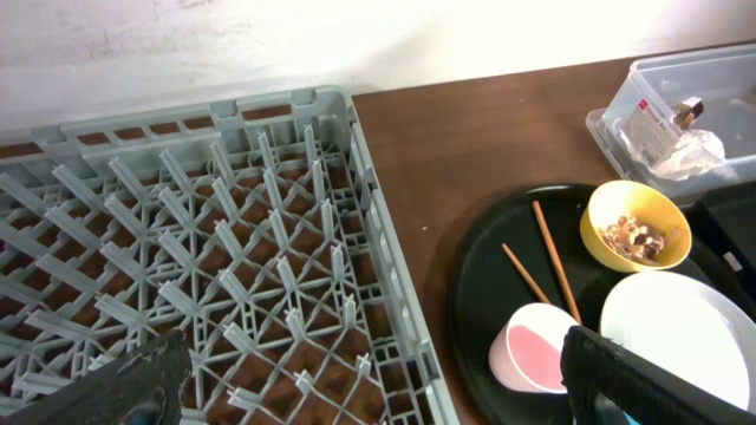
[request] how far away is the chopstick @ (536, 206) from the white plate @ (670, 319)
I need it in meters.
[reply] 0.198 m
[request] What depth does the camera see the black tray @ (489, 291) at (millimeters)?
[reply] 452 mm
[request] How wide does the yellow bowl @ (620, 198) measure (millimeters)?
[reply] 122 mm
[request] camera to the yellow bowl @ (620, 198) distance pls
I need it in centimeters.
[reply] 48.9 cm
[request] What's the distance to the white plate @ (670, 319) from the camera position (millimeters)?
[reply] 443 mm
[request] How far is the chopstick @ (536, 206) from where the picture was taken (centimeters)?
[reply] 51.0 cm
